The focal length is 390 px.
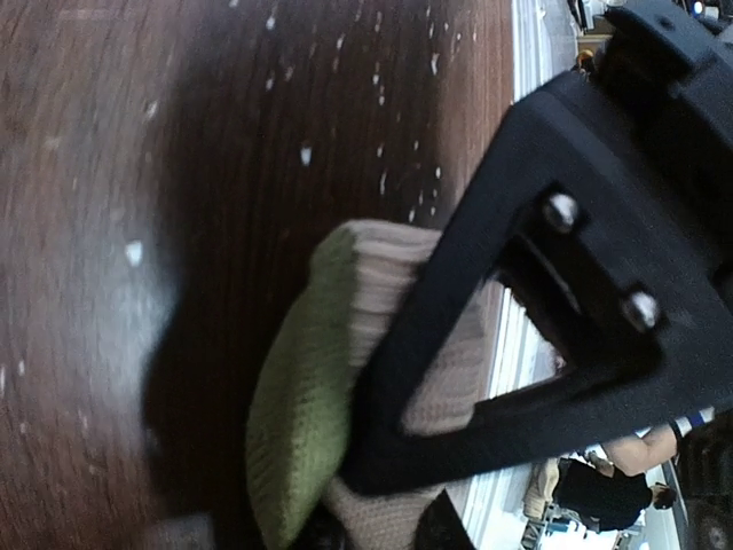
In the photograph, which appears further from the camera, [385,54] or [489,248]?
[385,54]

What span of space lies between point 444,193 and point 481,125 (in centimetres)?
5.5

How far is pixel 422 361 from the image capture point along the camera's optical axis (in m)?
0.065

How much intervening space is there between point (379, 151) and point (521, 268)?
4.8cm

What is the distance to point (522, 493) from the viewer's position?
1.471ft

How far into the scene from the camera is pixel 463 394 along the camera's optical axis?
0.223 ft

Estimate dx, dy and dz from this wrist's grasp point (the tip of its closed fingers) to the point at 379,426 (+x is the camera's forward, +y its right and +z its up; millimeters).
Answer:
(-27, -1, 28)

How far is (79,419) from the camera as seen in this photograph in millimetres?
43

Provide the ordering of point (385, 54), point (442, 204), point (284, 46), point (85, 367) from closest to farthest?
point (85, 367), point (284, 46), point (385, 54), point (442, 204)

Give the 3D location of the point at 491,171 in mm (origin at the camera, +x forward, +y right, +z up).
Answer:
(61, 19, 19)

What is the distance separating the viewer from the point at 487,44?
0.168 meters

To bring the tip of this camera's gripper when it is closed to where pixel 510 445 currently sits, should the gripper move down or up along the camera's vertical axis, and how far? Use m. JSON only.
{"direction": "up", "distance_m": 0.026}

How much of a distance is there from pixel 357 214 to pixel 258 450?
60mm

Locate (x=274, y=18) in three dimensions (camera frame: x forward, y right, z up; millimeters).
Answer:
(64, -21, 54)

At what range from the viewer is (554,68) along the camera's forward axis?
0.345 m

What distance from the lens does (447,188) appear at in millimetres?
139

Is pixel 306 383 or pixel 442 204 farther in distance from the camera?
pixel 442 204

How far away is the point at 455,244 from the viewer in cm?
6.3

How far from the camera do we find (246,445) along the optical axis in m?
0.071

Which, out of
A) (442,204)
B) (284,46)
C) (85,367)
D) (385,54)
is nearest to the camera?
(85,367)

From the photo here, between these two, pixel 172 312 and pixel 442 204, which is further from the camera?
pixel 442 204

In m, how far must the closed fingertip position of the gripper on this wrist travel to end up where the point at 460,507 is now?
0.155

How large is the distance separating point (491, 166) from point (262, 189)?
0.042 metres

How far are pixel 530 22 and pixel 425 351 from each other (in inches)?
12.85

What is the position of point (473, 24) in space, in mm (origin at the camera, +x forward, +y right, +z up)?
(151, 46, 124)

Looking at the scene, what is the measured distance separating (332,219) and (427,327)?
37 millimetres

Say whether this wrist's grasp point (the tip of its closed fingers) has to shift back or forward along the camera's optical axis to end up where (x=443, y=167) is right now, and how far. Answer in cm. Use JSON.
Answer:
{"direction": "forward", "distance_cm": 4.1}
